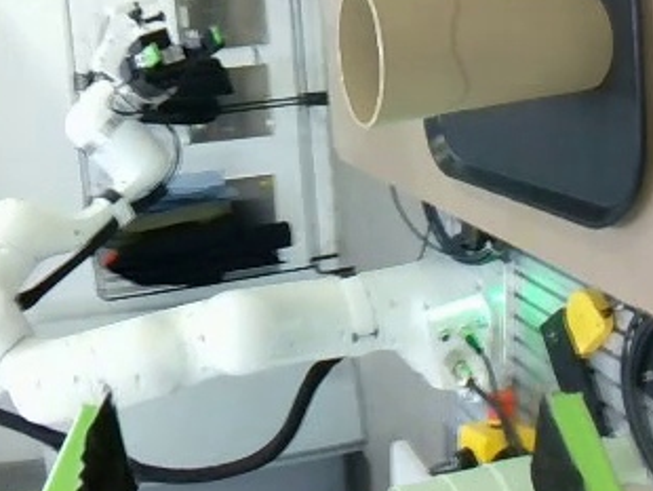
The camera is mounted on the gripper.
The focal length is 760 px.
Input: distance camera the spot at column 76, row 352
Output: Approximately 905 mm.
Input: The spot at column 247, row 22 closer than the spot at column 521, row 378?
Output: no
Input: How long would a straight line from the spot at column 228, row 401 to the spot at column 380, row 154 be?
Output: I'd say 3730 mm.
Input: Which is more close to camera, the spot at column 201, row 331 or the spot at column 228, row 401?
Output: That would be the spot at column 201, row 331.
Input: I want to know how far the spot at column 521, row 378 is from the spot at column 207, row 133.
Output: roughly 3377 mm
Input: Which has the larger distance to the camera, the spot at column 207, row 133 or the spot at column 380, row 154?
Output: My answer is the spot at column 207, row 133.
